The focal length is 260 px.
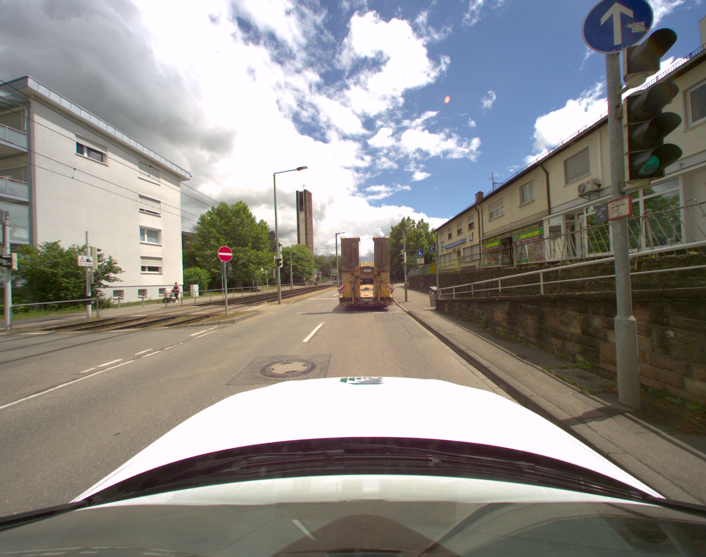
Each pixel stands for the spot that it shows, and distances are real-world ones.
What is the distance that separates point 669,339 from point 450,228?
31.6m

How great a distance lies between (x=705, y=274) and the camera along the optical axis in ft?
14.2

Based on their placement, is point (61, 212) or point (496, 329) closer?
point (496, 329)

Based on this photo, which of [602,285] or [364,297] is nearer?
[602,285]

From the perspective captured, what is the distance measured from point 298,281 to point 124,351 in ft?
217

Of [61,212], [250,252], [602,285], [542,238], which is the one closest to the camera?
[602,285]

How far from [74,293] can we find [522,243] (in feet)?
75.6

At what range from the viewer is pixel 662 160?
2.37 meters

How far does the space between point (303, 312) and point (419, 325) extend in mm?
6102

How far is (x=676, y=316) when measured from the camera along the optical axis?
2.72 metres

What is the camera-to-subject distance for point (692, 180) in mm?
8910

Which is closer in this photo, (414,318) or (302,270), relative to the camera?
(414,318)

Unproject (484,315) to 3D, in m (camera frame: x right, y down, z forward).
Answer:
(3.33, 1.00, 6.96)

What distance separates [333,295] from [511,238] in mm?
15244

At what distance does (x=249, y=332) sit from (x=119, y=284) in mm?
20342

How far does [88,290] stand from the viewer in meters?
15.9

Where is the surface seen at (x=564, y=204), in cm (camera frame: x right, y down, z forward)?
(1127, -391, 1442)

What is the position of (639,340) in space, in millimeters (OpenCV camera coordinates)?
(3320, 739, 3119)

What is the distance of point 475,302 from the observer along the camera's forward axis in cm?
746

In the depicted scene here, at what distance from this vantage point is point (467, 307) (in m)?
8.05

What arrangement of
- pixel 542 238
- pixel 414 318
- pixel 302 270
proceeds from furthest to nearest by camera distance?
1. pixel 302 270
2. pixel 542 238
3. pixel 414 318

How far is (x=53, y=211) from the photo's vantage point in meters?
17.2

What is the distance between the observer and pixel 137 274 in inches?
874
